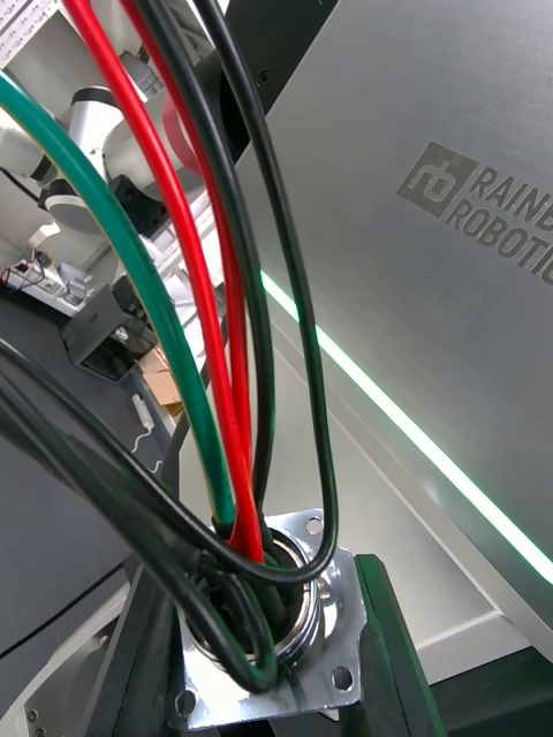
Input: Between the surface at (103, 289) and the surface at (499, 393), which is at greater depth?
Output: The surface at (103, 289).
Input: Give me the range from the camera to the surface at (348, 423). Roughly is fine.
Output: 14 centimetres.
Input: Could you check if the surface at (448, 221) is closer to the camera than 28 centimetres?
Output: Yes.
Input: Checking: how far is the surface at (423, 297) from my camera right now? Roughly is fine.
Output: 12 centimetres.
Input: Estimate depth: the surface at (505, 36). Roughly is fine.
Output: 12 centimetres.
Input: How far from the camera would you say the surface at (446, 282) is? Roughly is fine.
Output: 12 centimetres.
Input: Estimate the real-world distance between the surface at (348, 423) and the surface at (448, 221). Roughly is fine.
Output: 6 centimetres.
